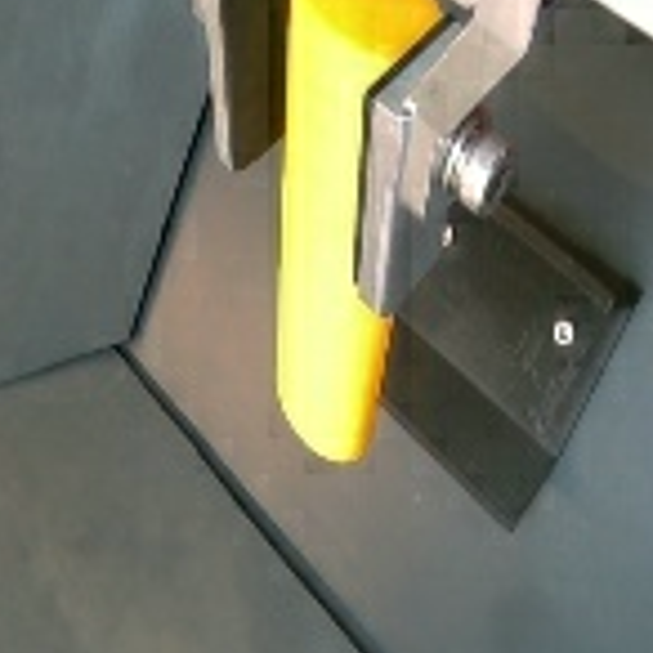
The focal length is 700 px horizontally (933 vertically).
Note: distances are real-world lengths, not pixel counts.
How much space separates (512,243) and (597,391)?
0.235ft

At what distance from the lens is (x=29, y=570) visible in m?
0.470

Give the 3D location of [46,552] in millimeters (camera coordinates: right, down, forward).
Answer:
(-195, 118, 475)

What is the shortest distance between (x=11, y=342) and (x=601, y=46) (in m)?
0.432

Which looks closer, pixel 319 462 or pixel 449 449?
pixel 449 449

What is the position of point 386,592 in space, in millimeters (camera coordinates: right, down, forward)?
(37, 124, 433)

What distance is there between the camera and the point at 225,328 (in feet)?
1.612

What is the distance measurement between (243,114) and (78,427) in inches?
16.52

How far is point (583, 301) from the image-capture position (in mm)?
359

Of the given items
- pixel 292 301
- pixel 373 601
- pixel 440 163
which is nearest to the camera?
pixel 440 163

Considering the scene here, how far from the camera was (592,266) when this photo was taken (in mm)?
328

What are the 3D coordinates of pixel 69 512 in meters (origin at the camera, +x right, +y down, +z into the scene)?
(-0.183, 0.099, 0.487)

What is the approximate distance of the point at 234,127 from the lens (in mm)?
143

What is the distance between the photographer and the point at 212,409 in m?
0.501

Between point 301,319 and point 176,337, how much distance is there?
1.200 ft

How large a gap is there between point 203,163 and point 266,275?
0.081 m

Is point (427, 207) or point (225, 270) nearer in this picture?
point (427, 207)

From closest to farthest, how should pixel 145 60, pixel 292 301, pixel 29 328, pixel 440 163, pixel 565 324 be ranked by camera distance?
pixel 440 163 → pixel 292 301 → pixel 565 324 → pixel 145 60 → pixel 29 328

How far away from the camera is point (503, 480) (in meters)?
0.363

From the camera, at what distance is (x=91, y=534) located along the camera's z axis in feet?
1.570

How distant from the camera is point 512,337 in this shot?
37.9 centimetres

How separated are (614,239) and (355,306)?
0.807 feet
